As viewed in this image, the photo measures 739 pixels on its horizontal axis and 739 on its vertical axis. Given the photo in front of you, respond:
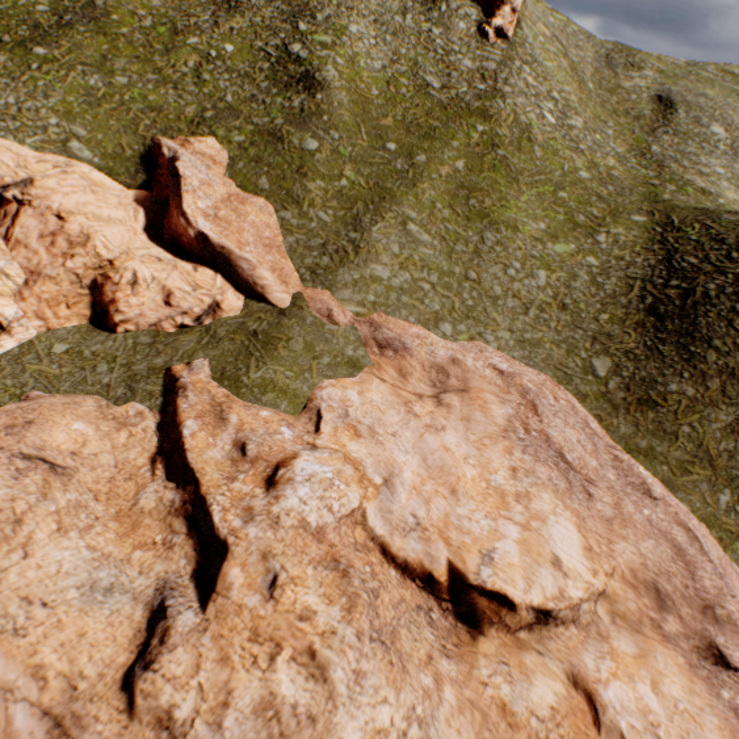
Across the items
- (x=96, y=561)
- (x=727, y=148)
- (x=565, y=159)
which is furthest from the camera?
(x=727, y=148)

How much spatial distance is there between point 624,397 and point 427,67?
1403 inches

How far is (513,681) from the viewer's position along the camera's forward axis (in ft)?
48.4

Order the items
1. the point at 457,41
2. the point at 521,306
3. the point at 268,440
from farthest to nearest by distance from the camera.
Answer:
the point at 457,41
the point at 521,306
the point at 268,440

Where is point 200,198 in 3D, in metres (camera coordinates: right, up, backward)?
(-10.83, 10.92, -27.54)

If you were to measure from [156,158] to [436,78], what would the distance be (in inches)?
1045

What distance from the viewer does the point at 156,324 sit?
24.4 m

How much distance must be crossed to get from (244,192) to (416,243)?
42.4 ft

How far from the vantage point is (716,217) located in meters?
31.4

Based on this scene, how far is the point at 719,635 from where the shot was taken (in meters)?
16.9

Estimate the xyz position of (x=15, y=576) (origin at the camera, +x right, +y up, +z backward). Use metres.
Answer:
(-10.77, -6.33, -13.04)

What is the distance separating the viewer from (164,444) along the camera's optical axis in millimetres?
19392

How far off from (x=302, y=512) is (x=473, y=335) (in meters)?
15.8

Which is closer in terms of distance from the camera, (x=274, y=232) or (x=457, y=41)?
(x=274, y=232)

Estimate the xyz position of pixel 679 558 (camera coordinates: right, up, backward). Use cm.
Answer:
(1431, -874, -1876)

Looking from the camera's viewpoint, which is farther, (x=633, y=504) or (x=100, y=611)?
(x=633, y=504)

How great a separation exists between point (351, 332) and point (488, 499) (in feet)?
38.9

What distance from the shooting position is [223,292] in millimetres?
25410

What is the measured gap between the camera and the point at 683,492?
2260 cm

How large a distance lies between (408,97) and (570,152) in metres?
15.7

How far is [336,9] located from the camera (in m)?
41.3

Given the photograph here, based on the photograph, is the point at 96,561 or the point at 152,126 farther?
the point at 152,126

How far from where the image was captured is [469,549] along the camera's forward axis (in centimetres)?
1687
